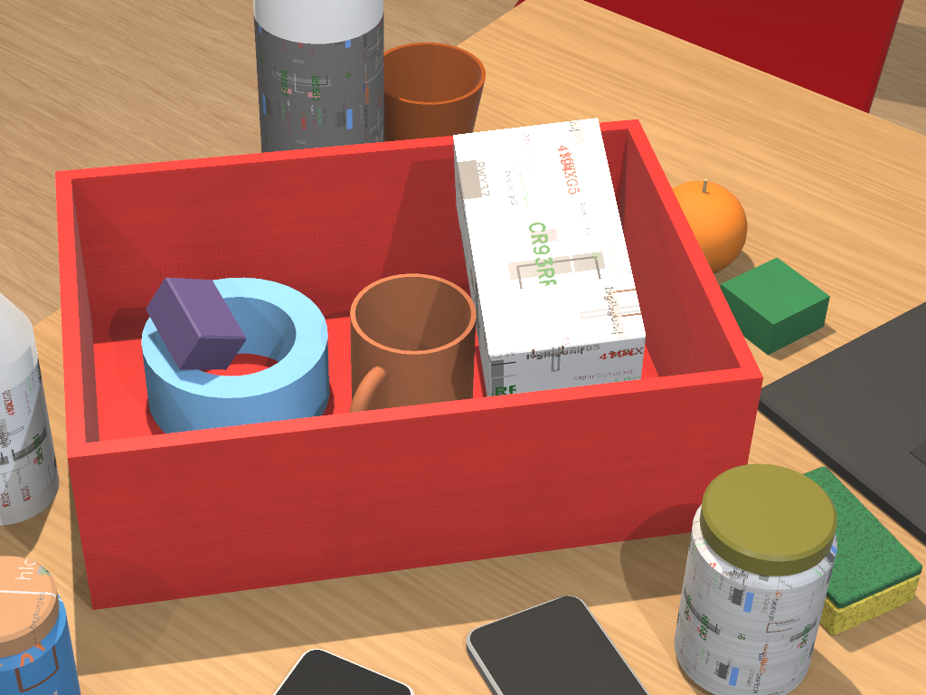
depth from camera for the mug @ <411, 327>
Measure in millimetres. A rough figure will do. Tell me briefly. Looks like 1105 mm.
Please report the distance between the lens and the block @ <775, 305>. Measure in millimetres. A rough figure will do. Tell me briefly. It's roughly 1180 mm from the lens.
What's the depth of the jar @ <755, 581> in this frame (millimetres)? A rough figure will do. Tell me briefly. About 898 mm from the camera.
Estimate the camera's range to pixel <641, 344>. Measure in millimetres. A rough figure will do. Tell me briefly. The camera is 993 mm from pixel <641, 344>.
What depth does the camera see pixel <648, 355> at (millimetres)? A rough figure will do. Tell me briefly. The depth is 1175 mm.
